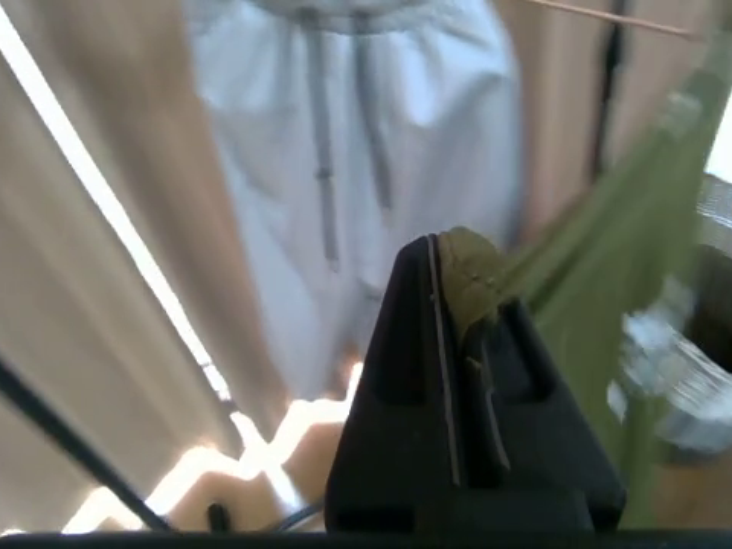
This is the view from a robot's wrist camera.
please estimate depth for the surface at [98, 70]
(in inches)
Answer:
24.7
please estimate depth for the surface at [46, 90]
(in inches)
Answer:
24.4
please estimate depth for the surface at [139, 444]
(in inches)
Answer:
40.9
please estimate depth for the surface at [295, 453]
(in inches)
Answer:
44.8
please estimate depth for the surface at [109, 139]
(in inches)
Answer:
26.3
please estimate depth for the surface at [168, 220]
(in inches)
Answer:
30.1
